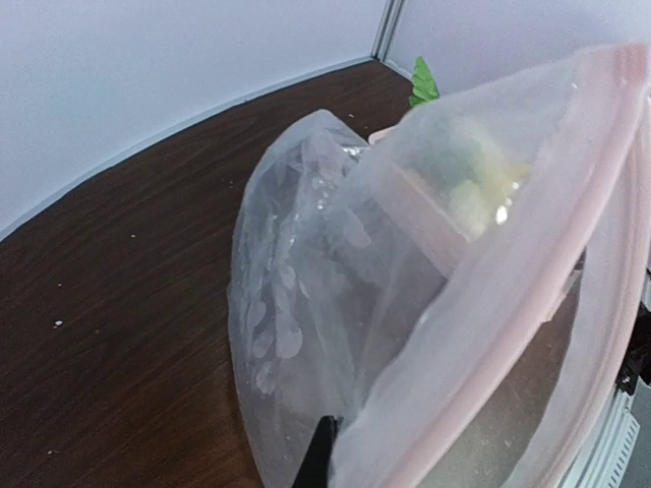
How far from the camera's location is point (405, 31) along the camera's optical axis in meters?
0.641

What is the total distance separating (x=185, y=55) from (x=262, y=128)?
16.6cm

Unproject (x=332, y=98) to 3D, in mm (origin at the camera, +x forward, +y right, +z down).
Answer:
(566, -4, -277)

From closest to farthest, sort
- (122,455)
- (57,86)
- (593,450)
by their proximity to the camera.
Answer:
(122,455) → (57,86) → (593,450)

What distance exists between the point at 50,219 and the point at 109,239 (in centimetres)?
11.2

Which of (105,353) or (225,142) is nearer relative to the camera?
(105,353)

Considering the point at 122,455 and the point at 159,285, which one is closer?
the point at 122,455

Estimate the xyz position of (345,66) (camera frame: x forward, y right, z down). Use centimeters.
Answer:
(63.9, 2.3, -39.0)

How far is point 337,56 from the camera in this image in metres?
0.640

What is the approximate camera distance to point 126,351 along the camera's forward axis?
0.973 feet

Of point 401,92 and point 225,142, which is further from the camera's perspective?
point 401,92

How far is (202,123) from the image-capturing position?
0.479 metres

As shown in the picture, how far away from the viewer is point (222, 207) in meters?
0.406

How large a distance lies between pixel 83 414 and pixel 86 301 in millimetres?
125

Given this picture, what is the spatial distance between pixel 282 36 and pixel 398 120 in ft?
0.829

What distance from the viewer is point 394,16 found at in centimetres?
62.2

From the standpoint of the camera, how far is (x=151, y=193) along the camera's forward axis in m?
0.398

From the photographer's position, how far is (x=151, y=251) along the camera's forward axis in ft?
1.172

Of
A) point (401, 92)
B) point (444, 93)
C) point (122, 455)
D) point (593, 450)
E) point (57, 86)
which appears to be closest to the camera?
point (122, 455)

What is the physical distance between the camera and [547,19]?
424mm

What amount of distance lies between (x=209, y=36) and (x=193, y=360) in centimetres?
43.6

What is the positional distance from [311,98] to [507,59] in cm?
38.6

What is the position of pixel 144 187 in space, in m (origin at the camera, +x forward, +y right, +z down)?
(0.400, -0.250, -0.088)
